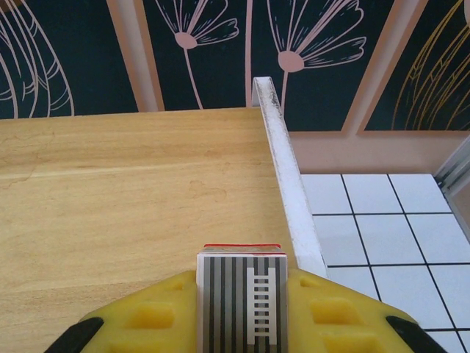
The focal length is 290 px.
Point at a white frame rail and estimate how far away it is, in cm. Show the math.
Location: (286, 184)
Opposite edges: (278, 181), (300, 175)
Size in pixels = √((300 − 278)² + (181 − 175)²) = 23 px
Real size ≈ 1.2 cm
Depth = focal length × real size / size in pixels = 290 × 1.2 / 23 = 15.1 cm
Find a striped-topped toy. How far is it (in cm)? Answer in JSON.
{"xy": [240, 294], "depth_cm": 7.9}
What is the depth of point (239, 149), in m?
0.188
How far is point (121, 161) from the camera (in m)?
0.180
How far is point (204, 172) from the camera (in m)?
0.176
